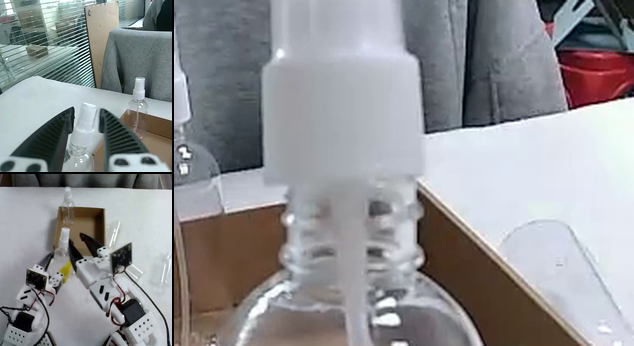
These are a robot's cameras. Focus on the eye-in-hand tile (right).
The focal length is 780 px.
* **the spot at [459, 120] depth:** 59.7 cm
* **the capped bottle located at [330, 333] depth:** 10.1 cm
* **the spot at [617, 324] depth:** 35.3 cm
* **the spot at [372, 293] depth:** 10.3 cm
* **the spot at [544, 260] depth:** 39.9 cm
* **the spot at [442, 105] depth:** 58.7 cm
* **viewer distance to the spot at [516, 56]:** 59.2 cm
* **Euclidean distance the spot at [516, 56] to the capped bottle located at [330, 333]:** 51.1 cm
